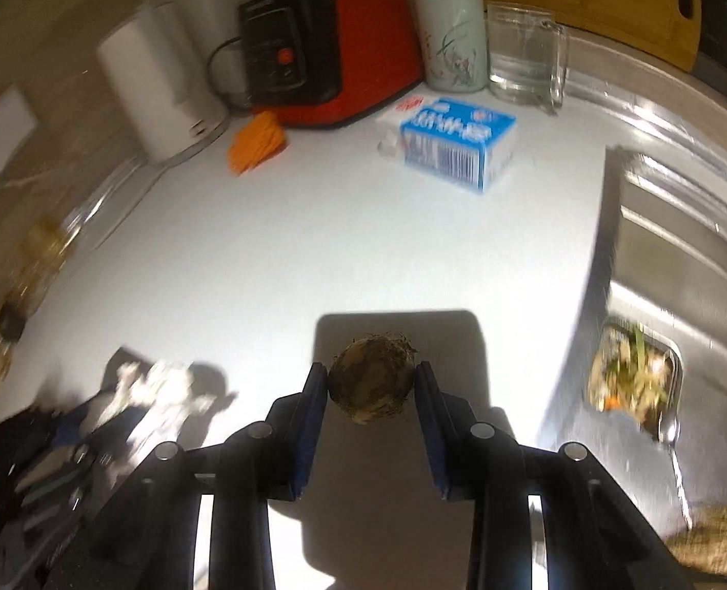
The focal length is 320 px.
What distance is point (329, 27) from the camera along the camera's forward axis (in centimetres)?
22.6

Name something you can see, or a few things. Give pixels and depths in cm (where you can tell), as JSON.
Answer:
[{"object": "sink", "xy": [689, 243]}, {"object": "blue milk carton", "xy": [456, 143], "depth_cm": 20.1}, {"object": "white bench", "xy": [289, 263], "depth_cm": 22.4}]

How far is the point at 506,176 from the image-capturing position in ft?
0.75

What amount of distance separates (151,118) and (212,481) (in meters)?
0.47

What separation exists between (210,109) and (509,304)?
46.2cm

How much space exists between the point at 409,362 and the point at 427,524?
8.4 cm

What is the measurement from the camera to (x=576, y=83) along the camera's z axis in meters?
0.27

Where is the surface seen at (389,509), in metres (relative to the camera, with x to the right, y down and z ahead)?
(0.012, 0.105, 0.128)

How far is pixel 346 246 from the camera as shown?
8.68 inches

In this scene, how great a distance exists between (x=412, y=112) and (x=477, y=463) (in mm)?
256

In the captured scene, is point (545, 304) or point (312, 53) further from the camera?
point (312, 53)

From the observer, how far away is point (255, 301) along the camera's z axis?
21.2 cm

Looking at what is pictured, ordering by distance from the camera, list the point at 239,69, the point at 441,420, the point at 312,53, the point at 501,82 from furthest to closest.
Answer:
1. the point at 239,69
2. the point at 501,82
3. the point at 312,53
4. the point at 441,420

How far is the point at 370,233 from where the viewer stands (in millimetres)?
222

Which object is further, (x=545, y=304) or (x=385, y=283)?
(x=385, y=283)

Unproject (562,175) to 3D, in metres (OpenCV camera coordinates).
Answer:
(0.170, -0.102, 0.218)

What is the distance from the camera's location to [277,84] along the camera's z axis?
29.1 cm

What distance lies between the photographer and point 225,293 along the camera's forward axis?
0.730ft
